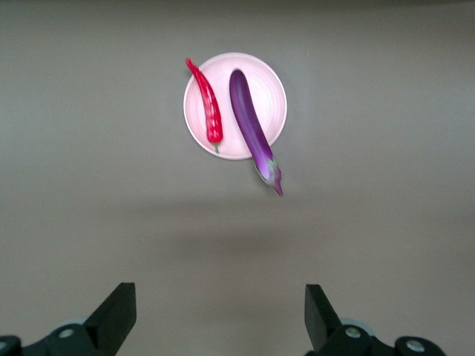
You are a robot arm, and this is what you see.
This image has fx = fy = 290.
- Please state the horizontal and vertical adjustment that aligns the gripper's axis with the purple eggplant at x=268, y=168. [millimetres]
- 61 millimetres to the right, 53 millimetres up.
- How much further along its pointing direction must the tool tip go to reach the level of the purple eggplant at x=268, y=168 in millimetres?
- 361 millimetres.
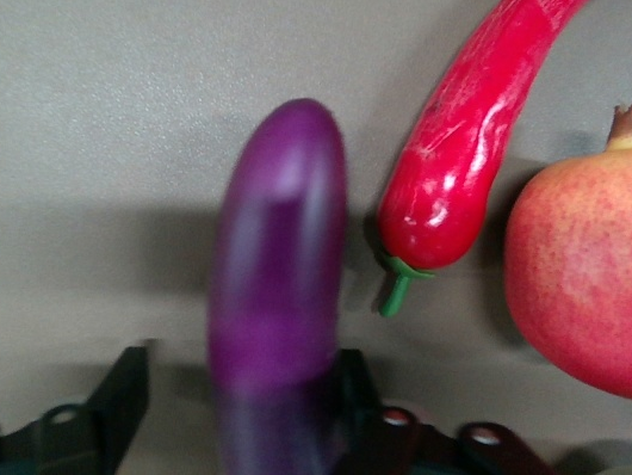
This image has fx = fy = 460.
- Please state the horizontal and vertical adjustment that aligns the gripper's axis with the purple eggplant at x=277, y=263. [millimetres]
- 12 millimetres to the right, 46 millimetres up.
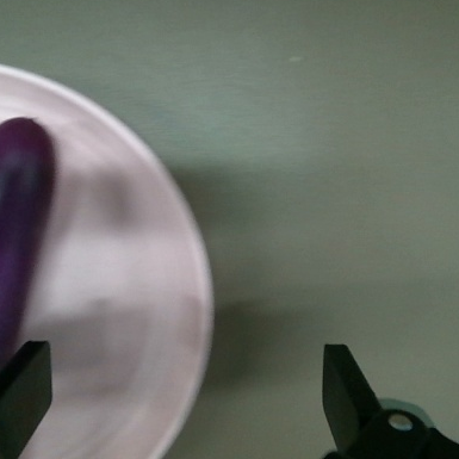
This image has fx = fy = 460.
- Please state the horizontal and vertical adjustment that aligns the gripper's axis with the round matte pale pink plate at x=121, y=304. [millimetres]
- 31 millimetres to the left, 5 millimetres up.
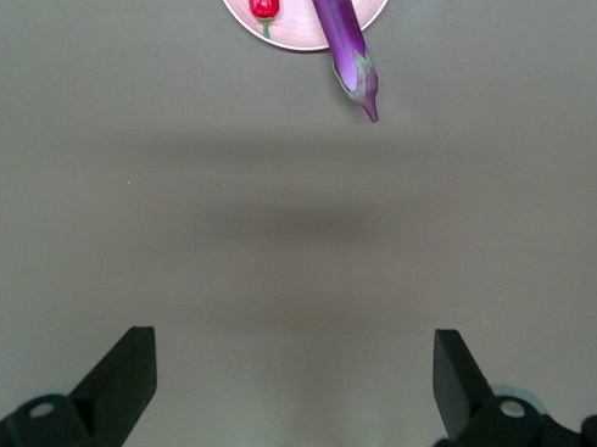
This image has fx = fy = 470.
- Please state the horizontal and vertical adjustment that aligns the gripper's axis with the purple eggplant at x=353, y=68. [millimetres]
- 37 millimetres to the right, 126 millimetres up.
